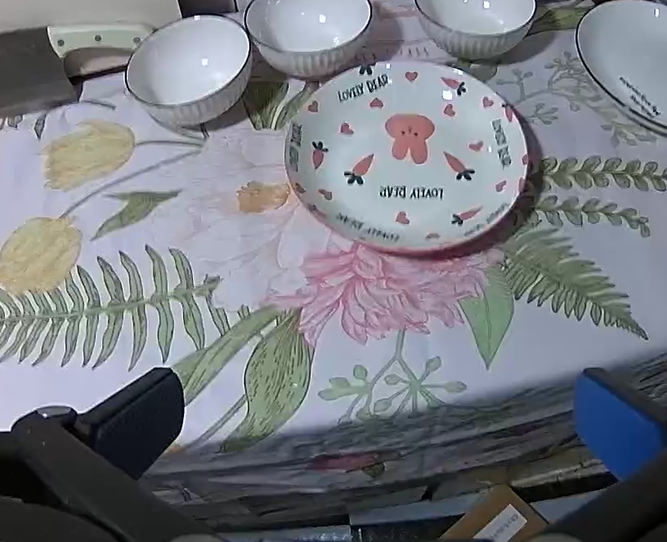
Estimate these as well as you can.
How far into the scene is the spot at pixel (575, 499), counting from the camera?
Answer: 1078 mm.
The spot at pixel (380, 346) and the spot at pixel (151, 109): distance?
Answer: 276 mm.
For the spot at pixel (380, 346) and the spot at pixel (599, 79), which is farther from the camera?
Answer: The spot at pixel (599, 79).
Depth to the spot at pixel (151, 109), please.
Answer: 496 mm.
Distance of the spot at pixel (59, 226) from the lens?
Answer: 510 mm.
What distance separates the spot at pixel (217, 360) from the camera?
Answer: 444 mm.
